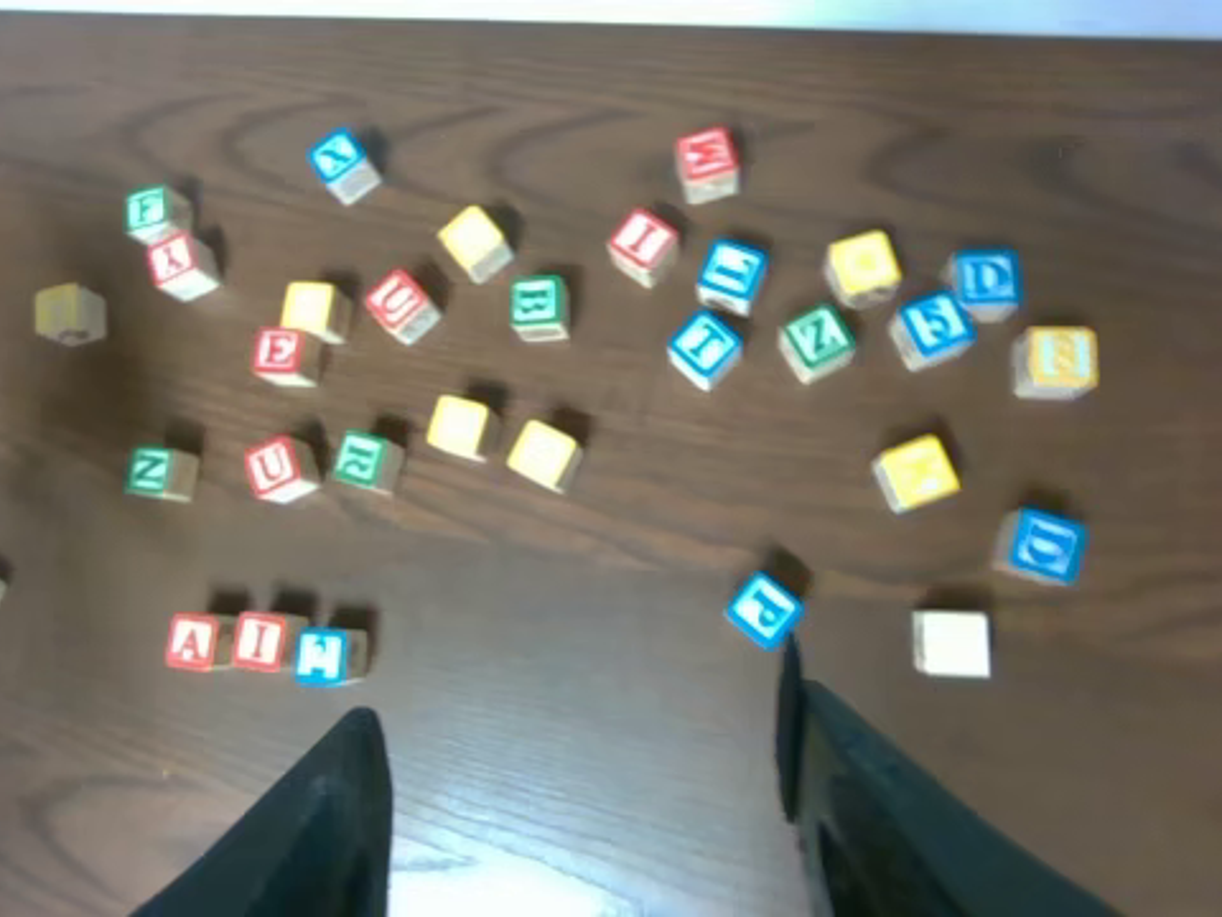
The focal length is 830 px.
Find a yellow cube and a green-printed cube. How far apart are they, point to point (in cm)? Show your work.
Yellow cube: pixel (912, 469), depth ≈ 43.2 cm
Green-printed cube: pixel (815, 340), depth ≈ 45.3 cm
Difference in the image plane ≈ 8.4 cm
Depth difference = 45.3 - 43.2 = 2.1 cm
Straight-line distance = sqrt(difference in the image plane^2 + depth difference^2) = sqrt(8.4^2 + 2.1^2) = 8.7 cm
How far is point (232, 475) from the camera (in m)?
0.539
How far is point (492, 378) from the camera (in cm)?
51.7
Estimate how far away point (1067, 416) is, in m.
0.451
